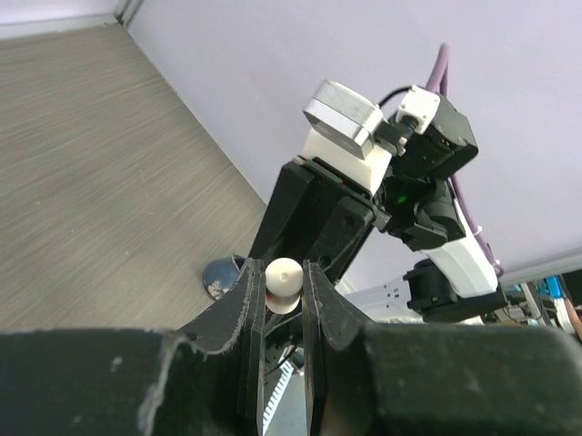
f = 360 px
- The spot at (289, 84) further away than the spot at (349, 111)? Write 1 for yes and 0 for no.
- 1
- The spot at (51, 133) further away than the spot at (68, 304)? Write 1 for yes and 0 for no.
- 1
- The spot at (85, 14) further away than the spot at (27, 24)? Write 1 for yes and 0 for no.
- 1
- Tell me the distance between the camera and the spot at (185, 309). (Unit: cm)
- 65.9 centimetres
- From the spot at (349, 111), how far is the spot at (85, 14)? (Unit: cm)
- 82.3 centimetres
